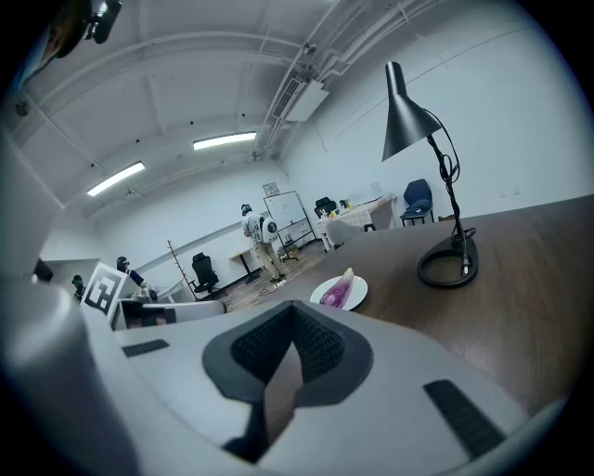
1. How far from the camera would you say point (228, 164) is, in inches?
Estimated at 146.3 in.
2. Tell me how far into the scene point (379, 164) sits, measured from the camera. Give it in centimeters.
I'd say 204.9 cm.
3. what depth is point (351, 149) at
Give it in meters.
Depth: 2.355 m.
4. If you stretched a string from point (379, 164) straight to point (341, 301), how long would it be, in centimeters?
Just about 258.7 cm.
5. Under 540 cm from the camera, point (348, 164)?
yes
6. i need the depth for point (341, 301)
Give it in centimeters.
Roughly 29.5 cm.
